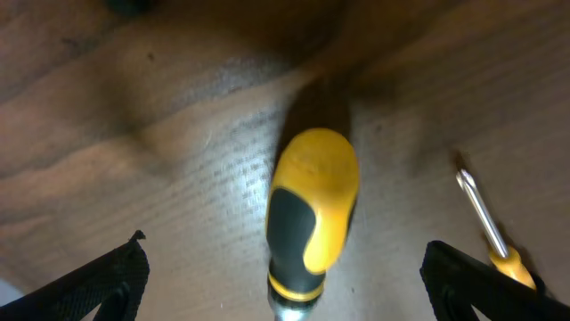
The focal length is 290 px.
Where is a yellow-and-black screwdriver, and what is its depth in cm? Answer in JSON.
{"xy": [313, 192], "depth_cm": 8.4}
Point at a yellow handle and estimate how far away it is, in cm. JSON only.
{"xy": [509, 266], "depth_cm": 12.1}
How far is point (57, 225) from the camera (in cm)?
12.9
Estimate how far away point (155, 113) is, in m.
0.10
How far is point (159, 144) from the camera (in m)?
0.11
